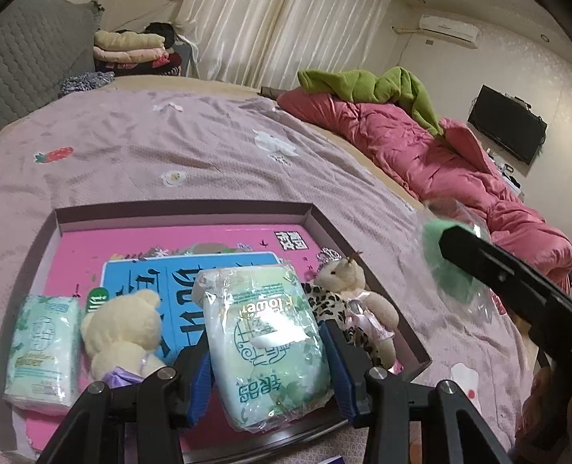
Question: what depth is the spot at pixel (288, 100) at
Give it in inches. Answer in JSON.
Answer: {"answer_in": 36.6}

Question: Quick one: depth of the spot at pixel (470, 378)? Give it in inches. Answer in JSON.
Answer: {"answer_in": 7.2}

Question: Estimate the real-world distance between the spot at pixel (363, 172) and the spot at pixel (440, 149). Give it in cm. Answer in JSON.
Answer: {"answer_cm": 44.3}

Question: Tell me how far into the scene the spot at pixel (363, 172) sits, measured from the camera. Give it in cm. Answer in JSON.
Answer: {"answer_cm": 54.5}

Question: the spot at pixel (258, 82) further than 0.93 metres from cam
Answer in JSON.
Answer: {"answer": true}

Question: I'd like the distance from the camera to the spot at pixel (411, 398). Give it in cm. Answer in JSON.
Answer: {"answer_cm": 6.1}

